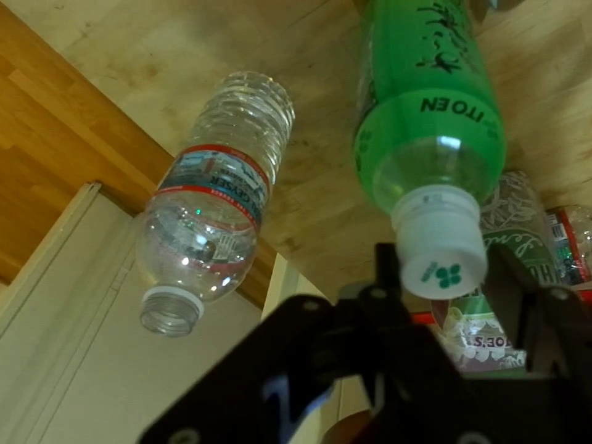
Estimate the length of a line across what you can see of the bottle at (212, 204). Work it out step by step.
True size ≈ 5.6 cm
Endpoints: (158, 188), (261, 219)
Size in the image = √((261 - 158)² + (219 - 188)²) = 108 px
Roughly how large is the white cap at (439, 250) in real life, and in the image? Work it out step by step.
True size ≈ 4.0 cm
Endpoints: (431, 185), (446, 299)
Size in the image = √((446 - 431)² + (299 - 185)²) = 115 px
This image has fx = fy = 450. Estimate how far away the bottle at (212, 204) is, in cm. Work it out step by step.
Distance from the camera = focal length · true size / size in the image = 450 · 5.6 / 108 = 23.3 cm
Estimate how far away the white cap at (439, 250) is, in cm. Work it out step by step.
Distance from the camera = focal length · true size / size in the image = 450 · 4.0 / 115 = 15.7 cm
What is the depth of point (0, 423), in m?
1.227
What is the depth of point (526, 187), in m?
0.363
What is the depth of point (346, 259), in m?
0.475
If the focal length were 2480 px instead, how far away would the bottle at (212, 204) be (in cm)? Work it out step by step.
Distance from the camera = focal length · true size / size in the image = 2480 · 5.6 / 108 = 128.6 cm
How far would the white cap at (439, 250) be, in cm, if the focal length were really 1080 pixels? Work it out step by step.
Distance from the camera = focal length · true size / size in the image = 1080 · 4.0 / 115 = 37.6 cm
